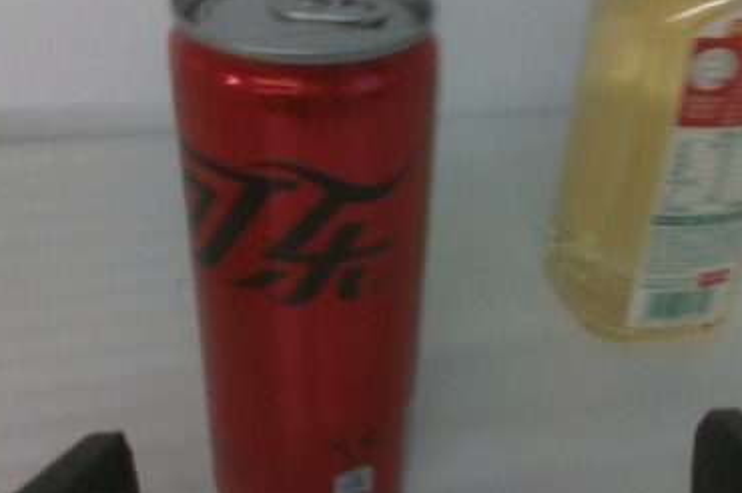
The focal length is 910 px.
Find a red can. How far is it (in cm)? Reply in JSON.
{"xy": [301, 35], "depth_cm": 17.5}
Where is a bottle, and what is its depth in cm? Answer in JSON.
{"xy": [710, 11], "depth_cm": 26.5}
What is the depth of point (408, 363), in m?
0.241
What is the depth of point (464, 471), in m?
0.286
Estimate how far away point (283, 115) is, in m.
0.169
